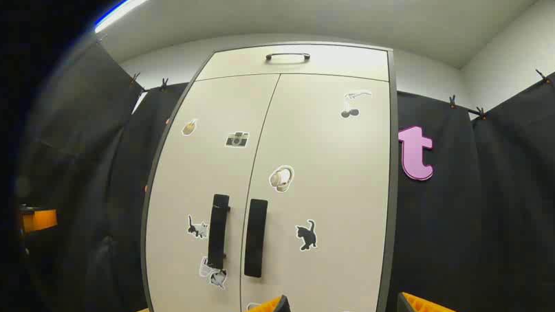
Work out which of the spot at (260, 279) and the spot at (159, 247) is closer to the camera.
spot at (260, 279)
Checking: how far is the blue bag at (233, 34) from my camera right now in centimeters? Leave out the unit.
not in view
Find the distance between the spot at (446, 206) and the spot at (415, 254). Give it in centimeters. Leave out the unit.
32.6
Point to the shoe cabinet.
(274, 220)
